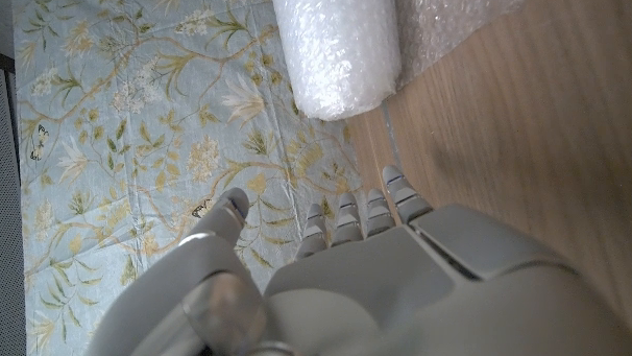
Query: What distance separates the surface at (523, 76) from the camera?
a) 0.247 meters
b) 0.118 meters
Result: b
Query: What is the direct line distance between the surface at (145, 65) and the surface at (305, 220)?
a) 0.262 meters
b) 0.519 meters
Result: b
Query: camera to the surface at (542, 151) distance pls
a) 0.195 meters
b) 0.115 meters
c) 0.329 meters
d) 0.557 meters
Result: b
